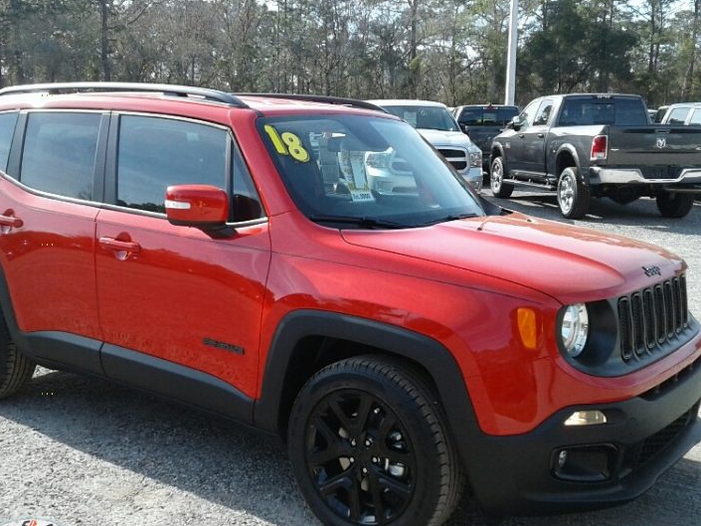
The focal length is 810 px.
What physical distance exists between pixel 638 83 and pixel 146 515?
52.8 meters

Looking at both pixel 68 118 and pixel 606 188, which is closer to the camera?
pixel 68 118

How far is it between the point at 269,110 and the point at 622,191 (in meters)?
10.2

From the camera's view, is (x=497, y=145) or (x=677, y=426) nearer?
(x=677, y=426)

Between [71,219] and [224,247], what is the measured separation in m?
1.07

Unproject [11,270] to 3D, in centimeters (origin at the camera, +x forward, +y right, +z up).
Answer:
(440, -186, -4)

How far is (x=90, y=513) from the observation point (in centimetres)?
350

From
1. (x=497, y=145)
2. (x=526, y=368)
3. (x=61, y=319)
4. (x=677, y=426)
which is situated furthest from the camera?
(x=497, y=145)

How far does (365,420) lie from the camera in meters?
3.18

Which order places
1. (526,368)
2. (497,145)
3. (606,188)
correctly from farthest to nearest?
(497,145), (606,188), (526,368)

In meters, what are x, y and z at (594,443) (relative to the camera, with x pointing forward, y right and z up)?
(2.94, 0.87, -0.64)

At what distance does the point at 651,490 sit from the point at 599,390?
1262mm

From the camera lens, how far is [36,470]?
153 inches

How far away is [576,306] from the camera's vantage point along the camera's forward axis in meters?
2.97

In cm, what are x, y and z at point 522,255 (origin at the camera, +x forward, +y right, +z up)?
(322, 67, 3)

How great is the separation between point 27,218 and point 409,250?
2.29m

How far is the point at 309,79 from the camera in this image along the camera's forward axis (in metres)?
45.5

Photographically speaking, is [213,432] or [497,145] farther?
[497,145]

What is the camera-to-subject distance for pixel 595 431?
2926 millimetres

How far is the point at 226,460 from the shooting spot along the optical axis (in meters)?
4.07

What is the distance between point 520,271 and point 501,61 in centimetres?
4763

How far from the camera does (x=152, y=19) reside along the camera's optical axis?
4320 cm

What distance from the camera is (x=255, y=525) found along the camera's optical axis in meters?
3.45
